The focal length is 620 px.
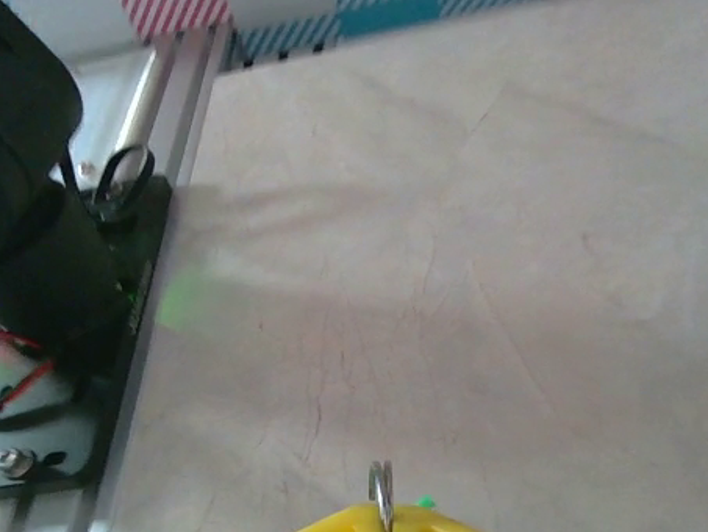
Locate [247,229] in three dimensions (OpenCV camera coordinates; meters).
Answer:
(-0.058, -0.020, 0.345)

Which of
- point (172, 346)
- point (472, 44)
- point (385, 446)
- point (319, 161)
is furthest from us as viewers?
point (472, 44)

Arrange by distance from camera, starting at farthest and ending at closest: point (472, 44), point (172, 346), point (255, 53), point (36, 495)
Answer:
point (255, 53) > point (472, 44) > point (172, 346) > point (36, 495)

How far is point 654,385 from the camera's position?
22.7 cm

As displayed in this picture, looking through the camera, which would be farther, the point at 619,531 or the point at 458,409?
the point at 458,409

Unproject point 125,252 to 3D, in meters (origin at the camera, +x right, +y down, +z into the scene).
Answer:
(-0.123, -0.007, 0.339)

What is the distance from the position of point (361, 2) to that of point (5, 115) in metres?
0.370

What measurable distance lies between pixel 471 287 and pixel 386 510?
0.665 ft

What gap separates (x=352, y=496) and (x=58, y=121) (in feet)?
0.607

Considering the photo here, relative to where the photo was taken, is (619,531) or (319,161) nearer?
(619,531)

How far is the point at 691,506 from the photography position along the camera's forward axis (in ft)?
0.638

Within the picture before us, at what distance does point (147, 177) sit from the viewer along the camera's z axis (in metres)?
0.357

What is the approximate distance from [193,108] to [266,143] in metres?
0.086

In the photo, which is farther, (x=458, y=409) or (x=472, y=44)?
(x=472, y=44)

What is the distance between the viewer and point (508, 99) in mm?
373

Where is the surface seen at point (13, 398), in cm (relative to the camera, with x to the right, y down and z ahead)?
(-15.5, 6.0, 28.1)

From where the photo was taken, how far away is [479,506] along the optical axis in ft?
0.692

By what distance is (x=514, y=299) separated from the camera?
27.0cm

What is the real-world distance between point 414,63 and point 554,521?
1.044ft

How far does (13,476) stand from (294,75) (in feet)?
1.025

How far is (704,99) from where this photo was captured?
1.095 feet

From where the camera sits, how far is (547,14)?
16.93 inches

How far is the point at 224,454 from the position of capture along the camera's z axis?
250 mm
